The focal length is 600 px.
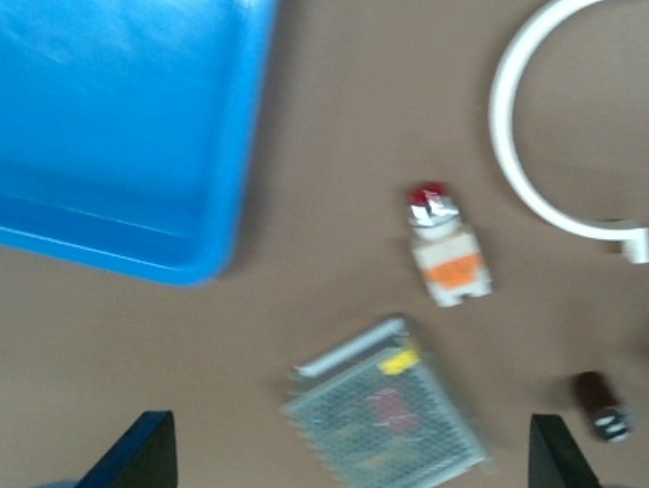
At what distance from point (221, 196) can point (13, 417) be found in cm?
27.0

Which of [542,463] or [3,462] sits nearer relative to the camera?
[542,463]

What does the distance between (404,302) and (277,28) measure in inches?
8.04

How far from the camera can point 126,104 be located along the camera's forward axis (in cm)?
41.0

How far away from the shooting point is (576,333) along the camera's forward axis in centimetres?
42.2

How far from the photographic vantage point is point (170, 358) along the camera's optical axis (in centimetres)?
47.0

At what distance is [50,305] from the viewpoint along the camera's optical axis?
18.42 inches

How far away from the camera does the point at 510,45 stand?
365 mm

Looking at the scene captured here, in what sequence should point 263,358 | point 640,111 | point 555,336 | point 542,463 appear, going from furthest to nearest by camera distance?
1. point 263,358
2. point 555,336
3. point 640,111
4. point 542,463

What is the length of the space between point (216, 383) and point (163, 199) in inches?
5.75

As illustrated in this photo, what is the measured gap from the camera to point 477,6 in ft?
1.18

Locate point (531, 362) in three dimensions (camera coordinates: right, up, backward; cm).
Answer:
(15.3, -8.8, -43.4)

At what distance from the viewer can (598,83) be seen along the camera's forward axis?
365 mm

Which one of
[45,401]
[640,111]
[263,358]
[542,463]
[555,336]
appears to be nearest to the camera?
[542,463]

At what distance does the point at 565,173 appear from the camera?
1.266 ft

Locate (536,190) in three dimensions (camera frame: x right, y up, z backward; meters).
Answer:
(0.143, 0.036, -0.392)

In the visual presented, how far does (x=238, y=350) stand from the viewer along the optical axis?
46.1cm

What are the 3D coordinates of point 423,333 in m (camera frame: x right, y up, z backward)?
(0.072, -0.065, -0.436)

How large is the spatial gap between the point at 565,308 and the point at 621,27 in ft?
0.63

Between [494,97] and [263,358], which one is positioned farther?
[263,358]

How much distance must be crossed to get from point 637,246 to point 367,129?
19.3cm

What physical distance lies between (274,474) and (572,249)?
29.2 cm
